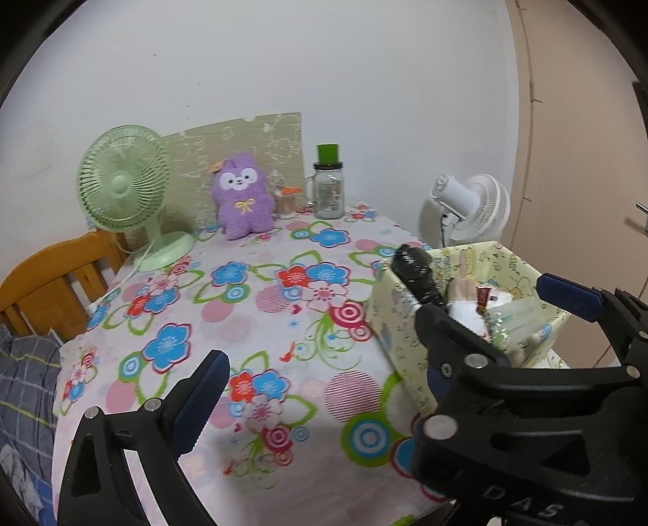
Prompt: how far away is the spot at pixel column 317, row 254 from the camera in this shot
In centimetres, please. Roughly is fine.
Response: approximately 46 cm

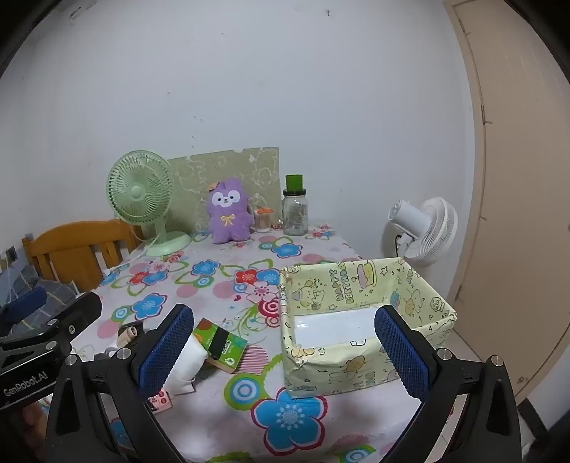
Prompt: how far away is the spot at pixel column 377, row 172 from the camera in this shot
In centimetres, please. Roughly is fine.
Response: approximately 78 cm

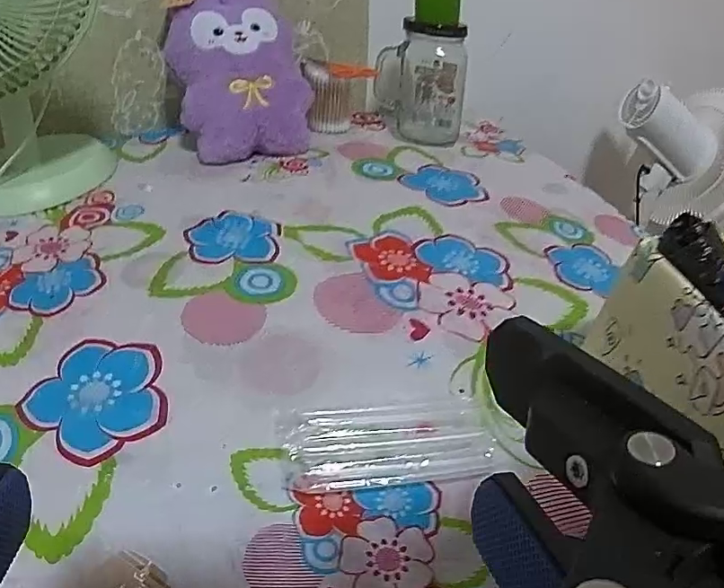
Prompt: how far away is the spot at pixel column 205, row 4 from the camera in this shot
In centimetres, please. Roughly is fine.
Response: approximately 51 cm

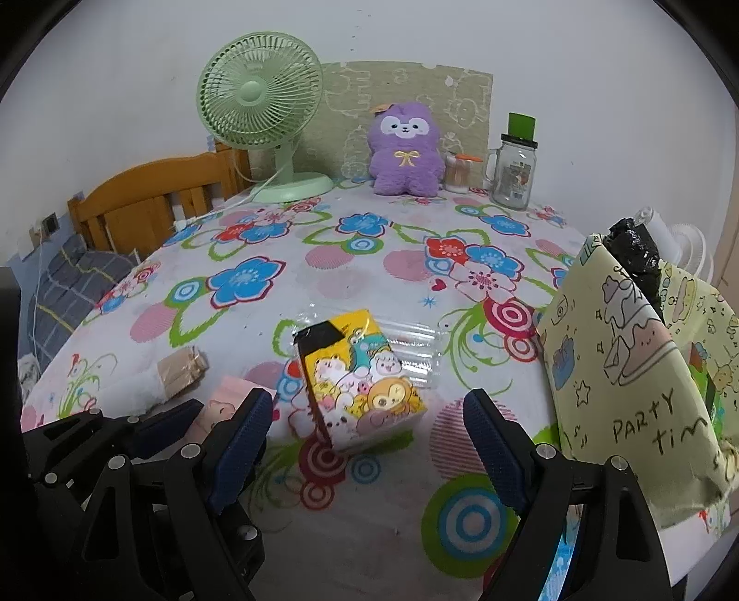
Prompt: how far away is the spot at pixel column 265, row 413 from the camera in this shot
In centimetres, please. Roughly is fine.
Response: approximately 11 cm

